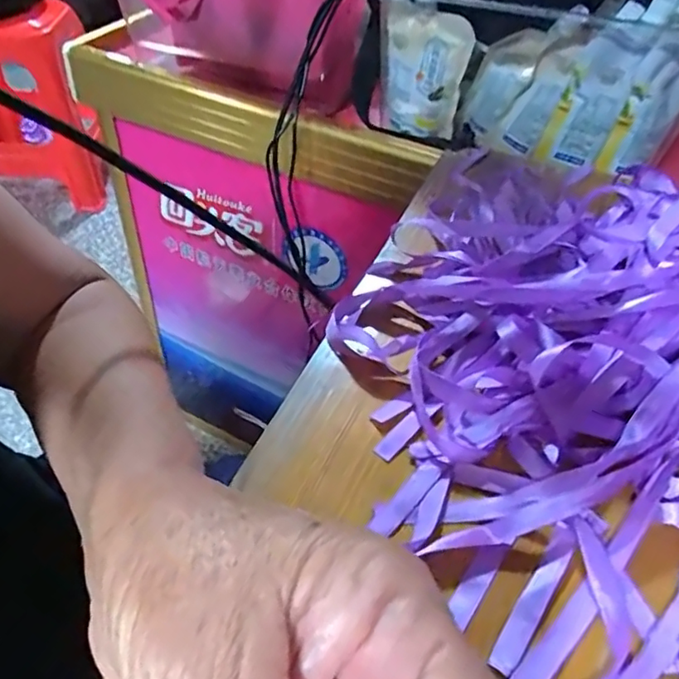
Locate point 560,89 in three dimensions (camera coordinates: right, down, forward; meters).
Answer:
(0.182, -0.208, 0.489)

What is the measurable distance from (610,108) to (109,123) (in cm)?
56.9

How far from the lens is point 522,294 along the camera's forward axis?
0.329 meters

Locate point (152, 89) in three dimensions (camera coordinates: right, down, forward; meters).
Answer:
(-0.218, -0.292, 0.654)

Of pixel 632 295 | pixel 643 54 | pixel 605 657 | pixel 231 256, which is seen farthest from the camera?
pixel 231 256

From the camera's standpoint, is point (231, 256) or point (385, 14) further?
point (231, 256)

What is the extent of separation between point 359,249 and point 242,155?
17.1 cm

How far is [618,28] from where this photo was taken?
0.458 metres

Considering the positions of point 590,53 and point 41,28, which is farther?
point 41,28

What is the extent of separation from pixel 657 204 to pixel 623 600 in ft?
0.704

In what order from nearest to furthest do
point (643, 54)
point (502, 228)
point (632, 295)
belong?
point (632, 295)
point (502, 228)
point (643, 54)

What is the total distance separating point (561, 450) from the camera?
0.290m

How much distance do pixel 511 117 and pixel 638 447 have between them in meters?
0.377

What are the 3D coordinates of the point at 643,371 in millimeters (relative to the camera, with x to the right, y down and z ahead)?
(144, 15, 287)

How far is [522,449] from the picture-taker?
288 millimetres

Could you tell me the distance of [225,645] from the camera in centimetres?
11.0

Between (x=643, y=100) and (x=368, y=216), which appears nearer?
(x=643, y=100)

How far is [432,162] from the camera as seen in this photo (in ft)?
1.773

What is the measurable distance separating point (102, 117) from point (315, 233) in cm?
31.6

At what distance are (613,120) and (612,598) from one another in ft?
1.359

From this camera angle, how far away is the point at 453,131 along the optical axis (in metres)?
0.562

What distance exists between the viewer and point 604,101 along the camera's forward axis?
0.500 metres

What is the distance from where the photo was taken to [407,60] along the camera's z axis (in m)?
0.528
